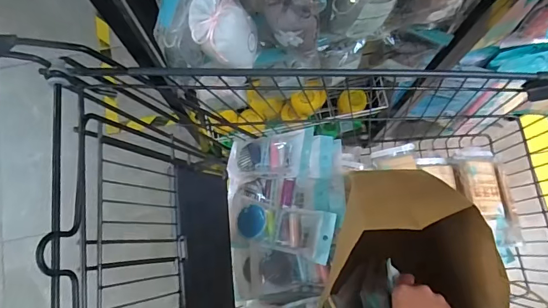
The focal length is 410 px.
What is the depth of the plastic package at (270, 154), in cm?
79.2
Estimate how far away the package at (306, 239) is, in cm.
74.1
